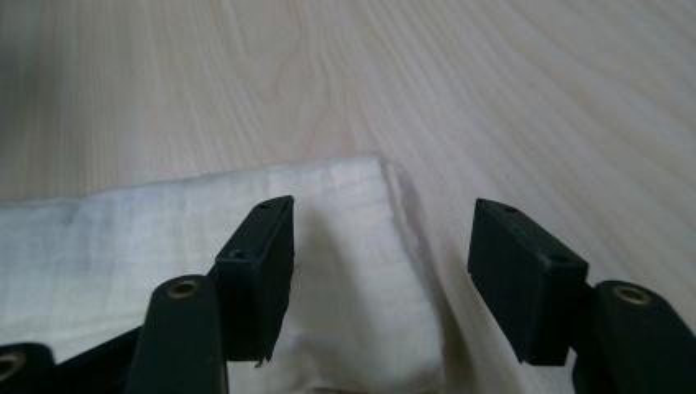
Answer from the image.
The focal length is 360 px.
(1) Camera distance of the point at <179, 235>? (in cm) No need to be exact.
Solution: 13 centimetres, roughly.
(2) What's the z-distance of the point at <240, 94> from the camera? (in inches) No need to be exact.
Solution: About 6 inches from the camera.
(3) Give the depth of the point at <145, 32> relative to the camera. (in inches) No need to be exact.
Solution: The point at <145, 32> sits about 7 inches away.
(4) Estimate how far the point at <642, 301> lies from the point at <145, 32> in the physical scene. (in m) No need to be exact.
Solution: Just about 0.22 metres.
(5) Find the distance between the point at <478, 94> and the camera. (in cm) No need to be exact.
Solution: Somewhere near 15 centimetres.
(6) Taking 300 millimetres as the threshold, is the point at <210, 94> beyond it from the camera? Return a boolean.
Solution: false
